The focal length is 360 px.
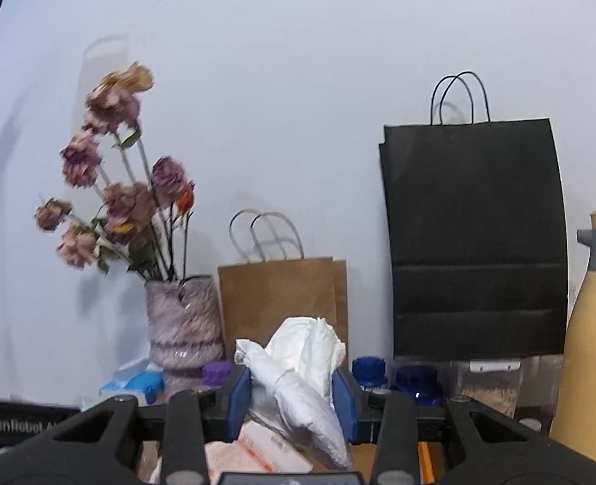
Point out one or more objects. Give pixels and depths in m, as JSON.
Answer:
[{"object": "white crumpled plastic bag", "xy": [305, 357], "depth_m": 0.136}]

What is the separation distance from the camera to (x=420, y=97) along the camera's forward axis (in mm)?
569

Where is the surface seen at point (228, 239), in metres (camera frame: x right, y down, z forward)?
(-0.129, -0.007, 0.663)

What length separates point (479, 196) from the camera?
0.444m

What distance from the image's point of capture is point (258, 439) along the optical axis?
0.367 m

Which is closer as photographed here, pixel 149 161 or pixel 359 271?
pixel 359 271

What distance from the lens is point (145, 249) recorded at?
55.6cm

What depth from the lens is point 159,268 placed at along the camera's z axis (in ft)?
1.878

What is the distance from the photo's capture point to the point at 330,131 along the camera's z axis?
61.4cm

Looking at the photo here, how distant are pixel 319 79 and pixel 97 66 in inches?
24.84

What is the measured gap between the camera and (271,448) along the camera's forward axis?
1.183 feet

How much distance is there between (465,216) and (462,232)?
22 millimetres

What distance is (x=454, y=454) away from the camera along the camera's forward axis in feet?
0.215

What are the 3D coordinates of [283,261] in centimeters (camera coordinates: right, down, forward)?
(-2.2, 3.0, 55.9)

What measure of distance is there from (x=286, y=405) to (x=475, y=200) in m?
0.433

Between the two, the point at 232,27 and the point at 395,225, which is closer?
the point at 395,225

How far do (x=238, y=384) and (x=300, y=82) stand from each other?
2.053 ft

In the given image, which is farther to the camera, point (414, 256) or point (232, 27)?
point (232, 27)
